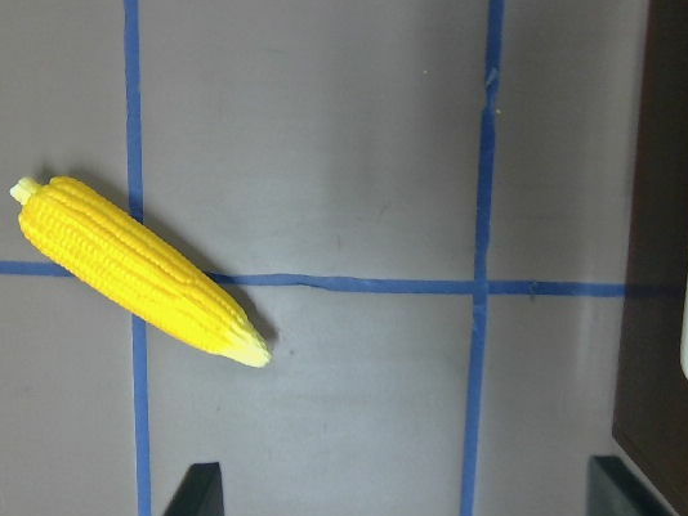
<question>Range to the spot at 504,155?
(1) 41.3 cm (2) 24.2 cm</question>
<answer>1</answer>
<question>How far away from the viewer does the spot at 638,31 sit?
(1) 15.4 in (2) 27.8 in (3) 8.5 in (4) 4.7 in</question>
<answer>1</answer>
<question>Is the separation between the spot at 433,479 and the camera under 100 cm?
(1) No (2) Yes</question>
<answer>2</answer>
